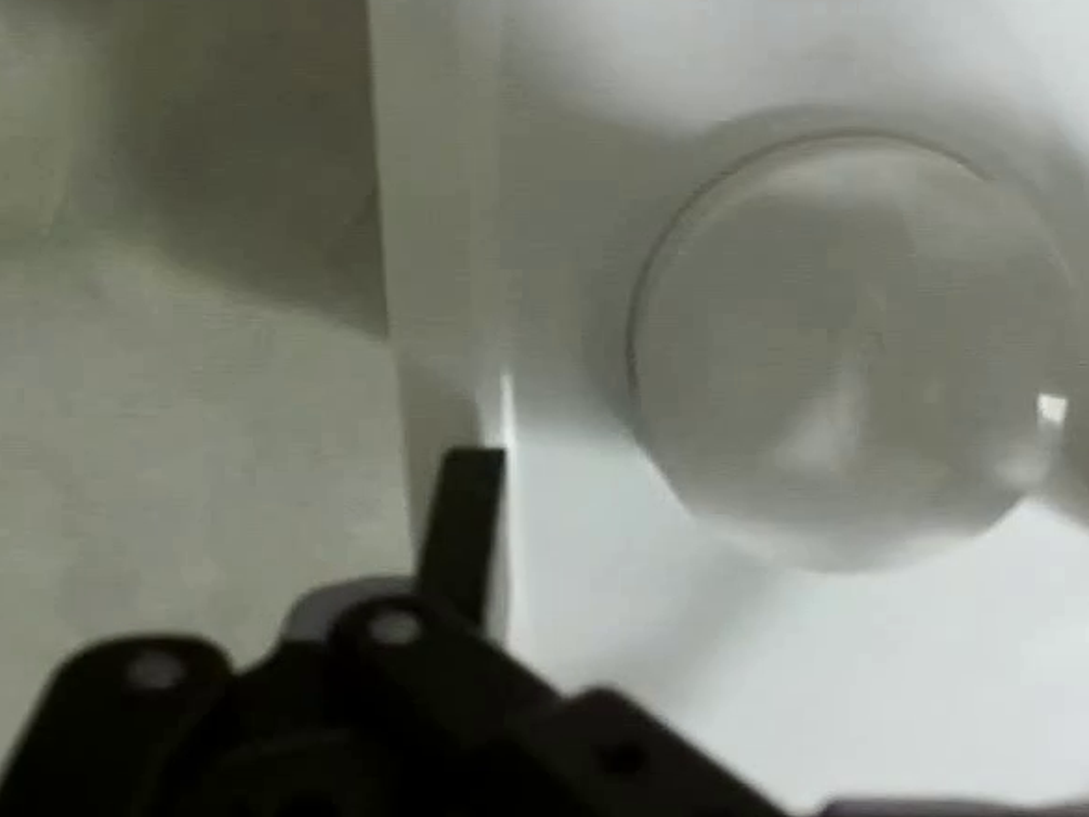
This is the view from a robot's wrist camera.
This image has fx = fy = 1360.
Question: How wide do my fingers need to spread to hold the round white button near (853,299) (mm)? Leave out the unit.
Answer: 52

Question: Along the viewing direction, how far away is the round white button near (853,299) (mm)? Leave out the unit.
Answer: 160

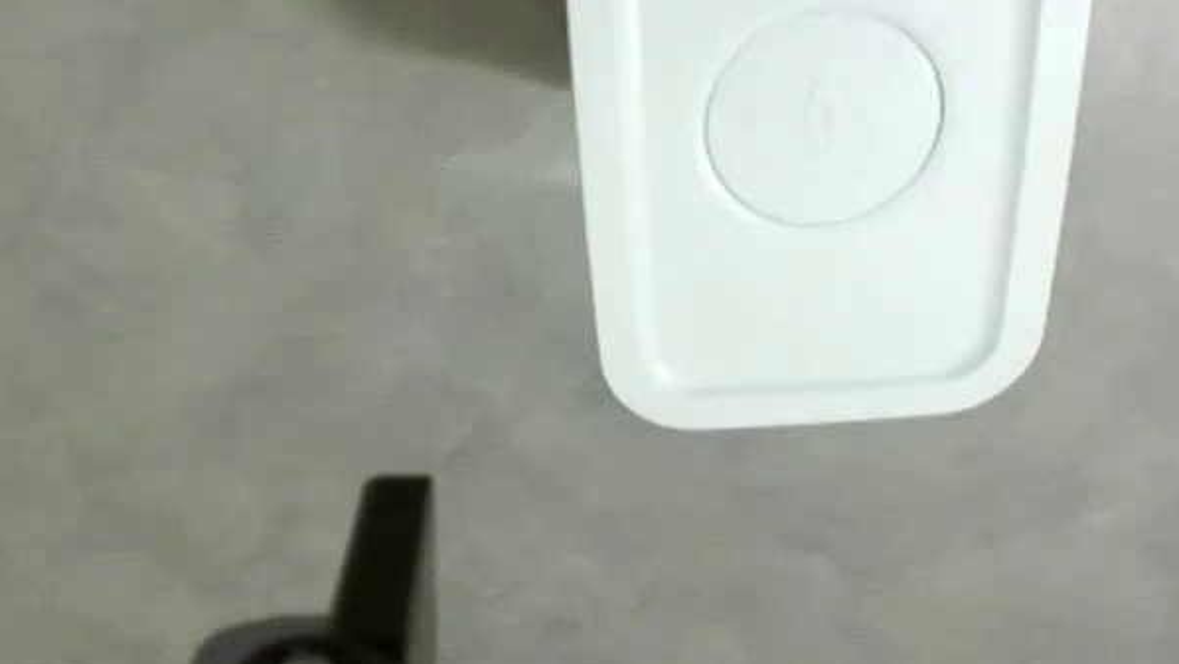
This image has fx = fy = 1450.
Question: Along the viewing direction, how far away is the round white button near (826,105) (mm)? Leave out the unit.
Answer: 306

